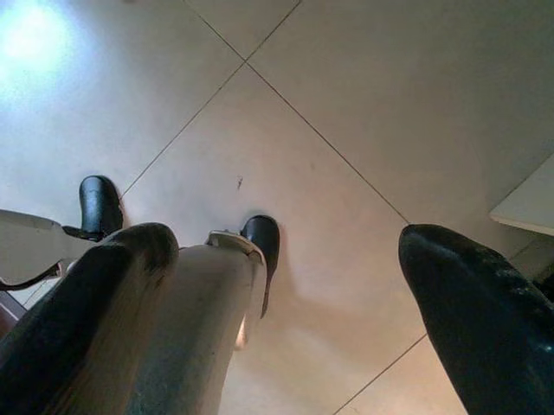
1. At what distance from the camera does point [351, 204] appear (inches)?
23.3 in
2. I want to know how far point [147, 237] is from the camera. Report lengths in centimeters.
8.7 cm
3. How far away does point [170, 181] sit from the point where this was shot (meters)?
0.616 m
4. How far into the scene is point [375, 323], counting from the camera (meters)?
0.607 m
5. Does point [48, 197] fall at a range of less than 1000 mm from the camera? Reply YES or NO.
YES
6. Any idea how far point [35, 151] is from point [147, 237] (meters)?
0.682 m
